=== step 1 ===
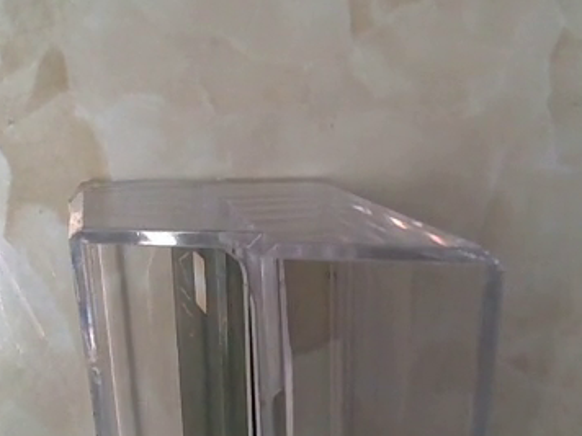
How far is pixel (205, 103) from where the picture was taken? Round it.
15 cm.

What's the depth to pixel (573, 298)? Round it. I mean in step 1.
15 cm.

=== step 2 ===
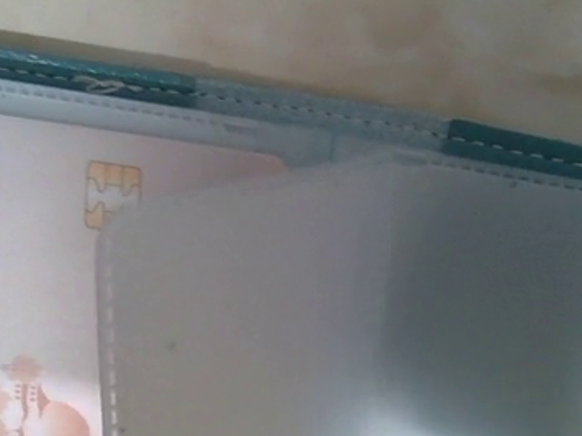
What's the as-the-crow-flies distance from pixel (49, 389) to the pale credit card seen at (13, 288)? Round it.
2 cm.

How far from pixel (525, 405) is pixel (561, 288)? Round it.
2 cm.

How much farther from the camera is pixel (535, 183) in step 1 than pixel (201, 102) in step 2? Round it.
4 cm.

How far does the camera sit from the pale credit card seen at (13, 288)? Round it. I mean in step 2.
11 cm.

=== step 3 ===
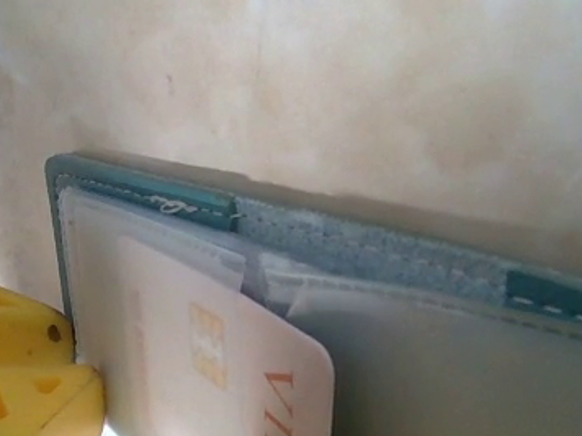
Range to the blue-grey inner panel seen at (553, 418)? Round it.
6 cm.

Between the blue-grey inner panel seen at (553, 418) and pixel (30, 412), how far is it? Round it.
8 cm.

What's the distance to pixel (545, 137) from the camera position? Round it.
6 cm.

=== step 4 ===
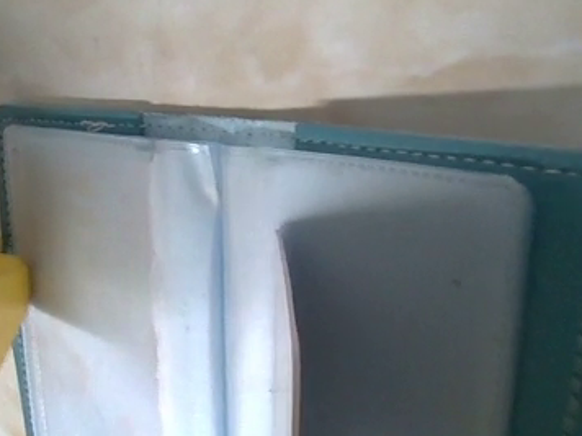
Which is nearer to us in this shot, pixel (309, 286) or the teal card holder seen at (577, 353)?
The teal card holder seen at (577, 353).

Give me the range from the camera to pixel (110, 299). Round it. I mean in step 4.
15 cm.

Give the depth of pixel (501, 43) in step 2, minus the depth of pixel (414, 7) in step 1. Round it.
-3 cm.

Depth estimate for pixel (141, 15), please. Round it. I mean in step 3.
10 cm.

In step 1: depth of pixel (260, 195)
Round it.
14 cm.

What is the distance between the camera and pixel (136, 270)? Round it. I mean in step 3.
11 cm.

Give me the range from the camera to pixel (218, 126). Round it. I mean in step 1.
15 cm.

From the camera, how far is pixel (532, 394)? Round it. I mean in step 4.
10 cm.

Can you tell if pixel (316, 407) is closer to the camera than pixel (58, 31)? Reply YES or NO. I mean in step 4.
YES.

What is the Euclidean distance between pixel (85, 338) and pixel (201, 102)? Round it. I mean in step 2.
5 cm.

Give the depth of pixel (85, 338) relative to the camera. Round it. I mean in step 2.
11 cm.

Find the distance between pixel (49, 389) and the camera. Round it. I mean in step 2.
11 cm.

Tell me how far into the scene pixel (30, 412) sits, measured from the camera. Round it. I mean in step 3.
10 cm.

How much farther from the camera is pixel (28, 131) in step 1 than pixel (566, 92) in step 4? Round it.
6 cm.

